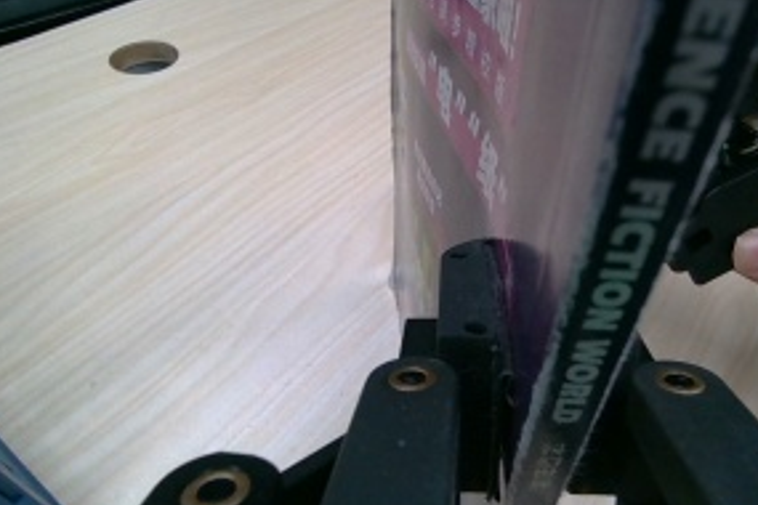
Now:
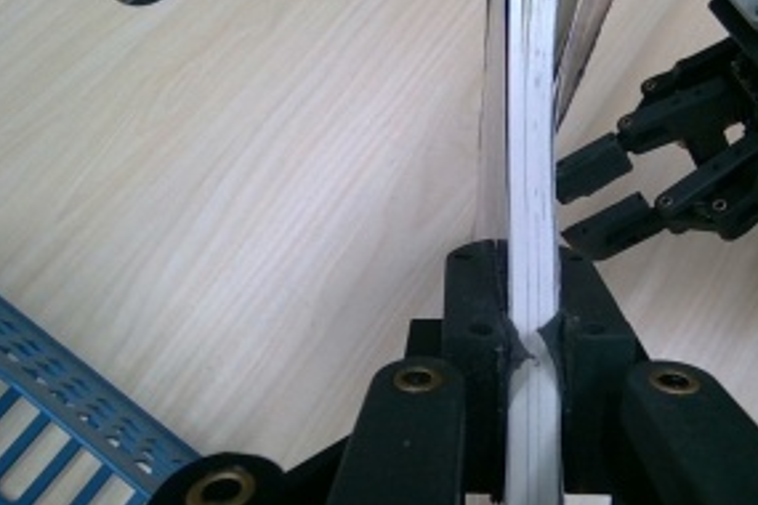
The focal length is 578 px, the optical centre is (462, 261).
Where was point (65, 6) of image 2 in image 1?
[60, 68]
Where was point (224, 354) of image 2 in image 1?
[117, 370]
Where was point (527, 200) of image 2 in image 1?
moved
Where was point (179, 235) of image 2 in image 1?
[105, 250]
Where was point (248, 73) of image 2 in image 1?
[223, 128]
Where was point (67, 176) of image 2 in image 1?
[2, 190]
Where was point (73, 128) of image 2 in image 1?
[26, 153]
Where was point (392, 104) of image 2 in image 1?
[360, 164]
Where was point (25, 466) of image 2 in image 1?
out of view
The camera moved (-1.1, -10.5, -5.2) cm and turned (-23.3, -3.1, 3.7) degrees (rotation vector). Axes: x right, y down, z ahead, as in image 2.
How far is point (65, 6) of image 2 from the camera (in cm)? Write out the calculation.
Same point in image 1: (60, 68)
Lens distortion: small
Without the rotation = (60, 68) rotated by (23.3, 3.1, -3.7) degrees = (-9, -203)
Disparity in y = -203 - 6 = -209 px
Pixels from centre = -203 - 261 = -464 px
Depth = (focal length * move down - pixels from centre * move ahead) / disparity = (578 * (-10.5) - (-464) * (-5.2)) / (-209) = (-6069 - 2412.8) / (-209) = -8481.8 / (-209) = 40.6 cm
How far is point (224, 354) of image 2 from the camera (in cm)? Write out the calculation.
Same point in image 1: (117, 370)
Lens distortion: small
Without the rotation = (117, 370) rotated by (23.3, 3.1, -3.7) degrees = (158, 153)
Disparity in y = 153 - 354 = -201 px
Pixels from centre = 153 - 261 = -108 px
Depth = (focal length * move down - pixels from centre * move ahead) / disparity = (578 * (-10.5) - (-108) * (-5.2)) / (-201) = (-6069 - 561.6) / (-201) = -6630.6 / (-201) = 33.0 cm
